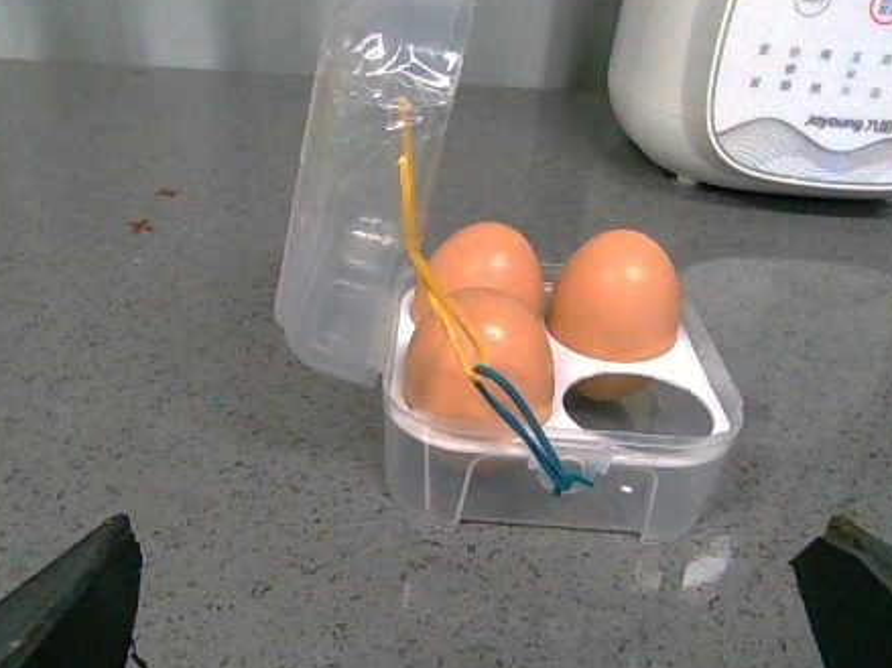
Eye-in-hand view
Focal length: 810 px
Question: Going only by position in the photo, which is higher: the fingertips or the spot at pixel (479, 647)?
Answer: The fingertips

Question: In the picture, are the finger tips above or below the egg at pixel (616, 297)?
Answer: Below

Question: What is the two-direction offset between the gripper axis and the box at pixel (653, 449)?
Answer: Right by 5.8 centimeters, then down by 5.3 centimeters

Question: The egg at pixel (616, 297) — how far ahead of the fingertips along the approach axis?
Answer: 15.2 centimeters

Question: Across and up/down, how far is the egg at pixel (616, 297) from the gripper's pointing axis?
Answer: Right by 5.9 centimeters, then down by 3.5 centimeters

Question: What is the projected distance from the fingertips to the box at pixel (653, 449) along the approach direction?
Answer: 9.7 centimeters

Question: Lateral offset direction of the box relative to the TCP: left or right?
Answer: Right

